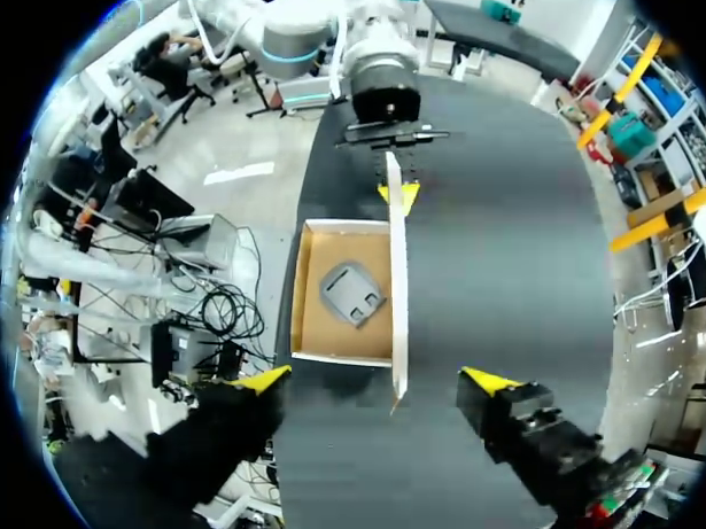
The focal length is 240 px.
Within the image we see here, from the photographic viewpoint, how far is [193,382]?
82.0cm

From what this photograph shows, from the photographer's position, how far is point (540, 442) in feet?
0.12

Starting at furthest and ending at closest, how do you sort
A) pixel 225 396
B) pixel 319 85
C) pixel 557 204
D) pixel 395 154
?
pixel 319 85, pixel 557 204, pixel 395 154, pixel 225 396

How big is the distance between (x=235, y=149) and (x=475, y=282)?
5.976ft

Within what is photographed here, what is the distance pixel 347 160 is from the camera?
0.43m

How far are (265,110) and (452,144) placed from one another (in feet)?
5.77

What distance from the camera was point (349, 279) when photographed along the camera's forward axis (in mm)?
345

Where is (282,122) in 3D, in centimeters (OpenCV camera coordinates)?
(-53.8, -106.2, 151.4)

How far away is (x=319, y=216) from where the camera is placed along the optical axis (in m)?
0.40

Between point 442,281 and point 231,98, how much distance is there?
2.65 metres

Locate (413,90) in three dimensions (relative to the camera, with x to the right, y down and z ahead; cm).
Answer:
(5.2, -16.2, 17.4)

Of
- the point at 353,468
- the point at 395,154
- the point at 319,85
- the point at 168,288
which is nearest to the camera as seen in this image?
the point at 395,154

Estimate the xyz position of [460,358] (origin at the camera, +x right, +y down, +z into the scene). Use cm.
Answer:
(16.2, 14.2, 31.7)

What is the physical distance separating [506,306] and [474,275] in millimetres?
77

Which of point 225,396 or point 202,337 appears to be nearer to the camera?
point 225,396

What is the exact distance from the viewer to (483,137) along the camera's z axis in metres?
0.42

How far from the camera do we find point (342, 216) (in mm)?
396

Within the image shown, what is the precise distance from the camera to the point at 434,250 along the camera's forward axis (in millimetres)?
364

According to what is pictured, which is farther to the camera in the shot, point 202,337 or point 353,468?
point 202,337

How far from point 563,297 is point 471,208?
0.817 ft

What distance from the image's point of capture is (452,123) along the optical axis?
434 millimetres

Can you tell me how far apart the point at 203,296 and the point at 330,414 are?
40.95 inches

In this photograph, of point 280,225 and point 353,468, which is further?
point 280,225
